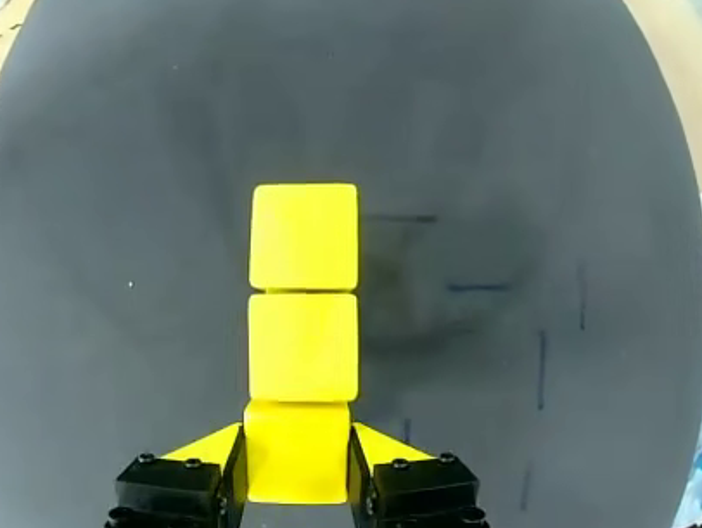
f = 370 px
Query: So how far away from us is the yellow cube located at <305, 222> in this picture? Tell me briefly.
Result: Looks like 103 millimeters.
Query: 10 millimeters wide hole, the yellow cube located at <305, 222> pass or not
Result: no
